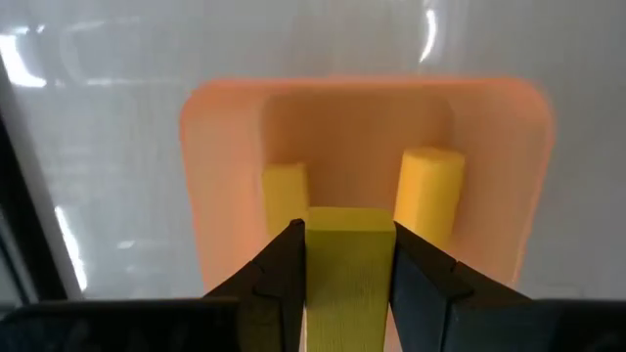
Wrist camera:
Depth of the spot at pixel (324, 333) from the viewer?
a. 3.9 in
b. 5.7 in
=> a
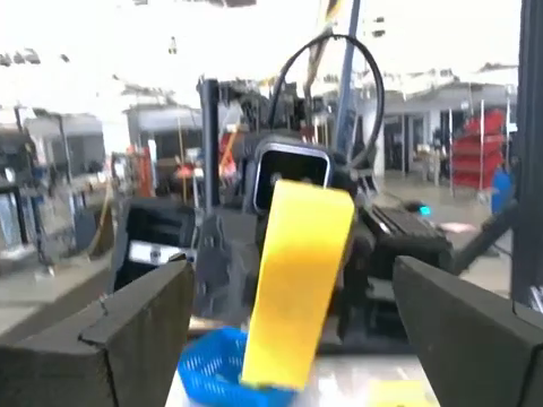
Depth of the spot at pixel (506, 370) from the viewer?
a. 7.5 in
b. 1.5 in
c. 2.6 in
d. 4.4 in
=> c
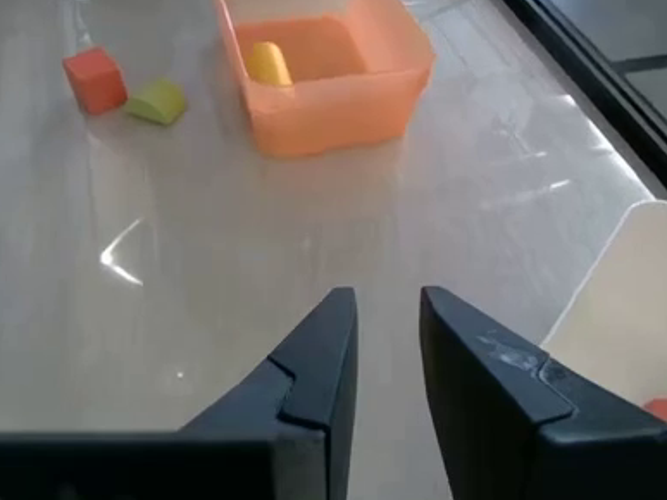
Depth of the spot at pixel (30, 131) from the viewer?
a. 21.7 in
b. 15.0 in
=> b
